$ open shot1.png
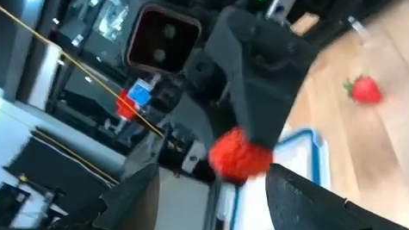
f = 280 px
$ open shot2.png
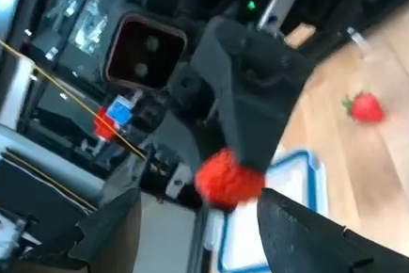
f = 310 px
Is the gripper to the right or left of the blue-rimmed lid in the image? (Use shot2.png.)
left

